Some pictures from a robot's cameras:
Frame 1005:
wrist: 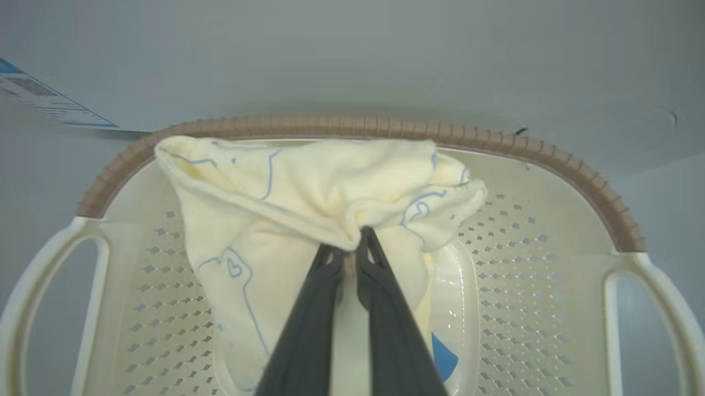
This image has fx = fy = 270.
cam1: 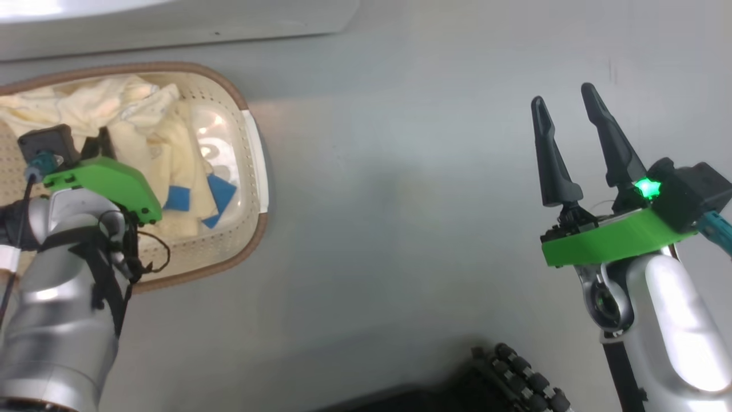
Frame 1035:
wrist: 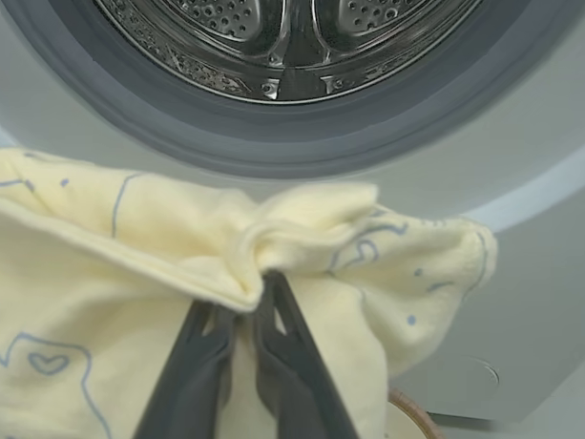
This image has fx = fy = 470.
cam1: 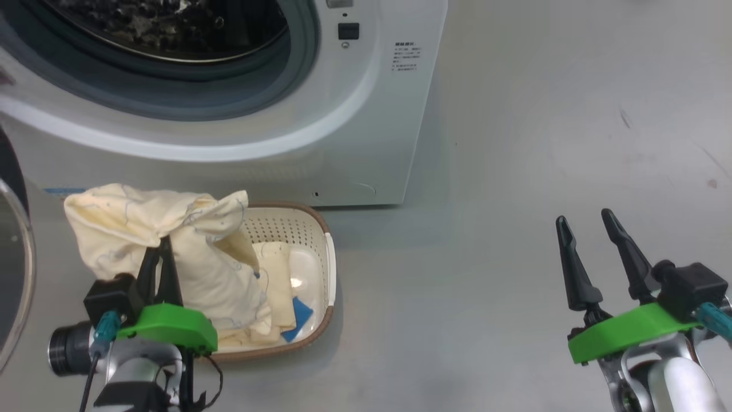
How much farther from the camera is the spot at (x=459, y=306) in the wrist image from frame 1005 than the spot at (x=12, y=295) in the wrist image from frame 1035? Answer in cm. 10.4 centimeters
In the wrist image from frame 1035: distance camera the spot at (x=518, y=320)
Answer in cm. 38.6 centimeters
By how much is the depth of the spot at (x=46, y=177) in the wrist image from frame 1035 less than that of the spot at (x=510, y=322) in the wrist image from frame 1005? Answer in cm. 5.0 centimeters
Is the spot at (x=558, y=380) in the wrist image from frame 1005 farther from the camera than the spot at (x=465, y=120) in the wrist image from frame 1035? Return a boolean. false
